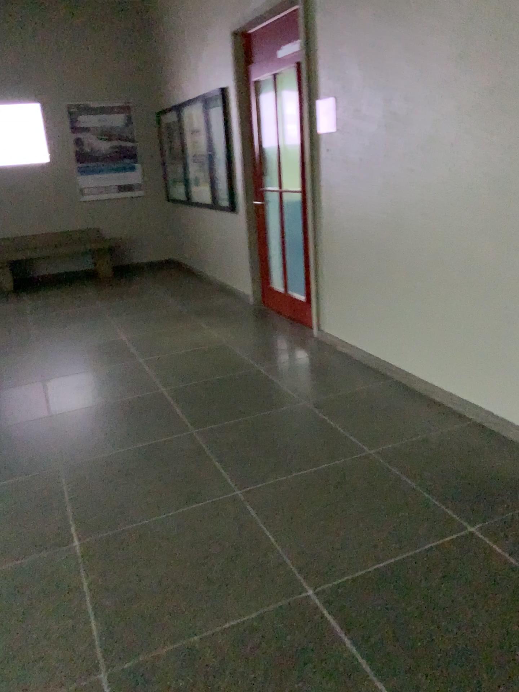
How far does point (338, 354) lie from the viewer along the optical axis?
13.3ft

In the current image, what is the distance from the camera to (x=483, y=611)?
5.83ft

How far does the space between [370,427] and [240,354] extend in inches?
57.7

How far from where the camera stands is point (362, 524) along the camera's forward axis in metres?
2.23

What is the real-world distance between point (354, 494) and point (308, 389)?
45.4 inches

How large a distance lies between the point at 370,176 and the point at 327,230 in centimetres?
69

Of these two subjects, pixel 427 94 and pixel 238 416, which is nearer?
pixel 427 94

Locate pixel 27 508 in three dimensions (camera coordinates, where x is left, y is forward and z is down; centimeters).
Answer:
(102, 252, 75)

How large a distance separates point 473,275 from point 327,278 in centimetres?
151

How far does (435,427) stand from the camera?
9.66 ft

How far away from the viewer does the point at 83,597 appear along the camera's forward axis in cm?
197

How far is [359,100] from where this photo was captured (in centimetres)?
341

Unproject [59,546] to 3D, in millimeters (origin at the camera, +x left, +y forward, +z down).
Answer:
(785, 2254, 820)

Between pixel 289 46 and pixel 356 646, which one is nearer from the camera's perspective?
pixel 356 646

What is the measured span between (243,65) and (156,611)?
4489 mm

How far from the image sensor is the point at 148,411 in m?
3.41

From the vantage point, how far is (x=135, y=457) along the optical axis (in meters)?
2.88

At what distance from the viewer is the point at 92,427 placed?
3.24 m

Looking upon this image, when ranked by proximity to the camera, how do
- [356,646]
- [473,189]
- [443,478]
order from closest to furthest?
[356,646] < [443,478] < [473,189]

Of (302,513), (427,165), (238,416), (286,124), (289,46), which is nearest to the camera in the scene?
(302,513)

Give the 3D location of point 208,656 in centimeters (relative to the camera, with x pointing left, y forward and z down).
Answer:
(15, 169, 94)

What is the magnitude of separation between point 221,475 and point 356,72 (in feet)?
8.05
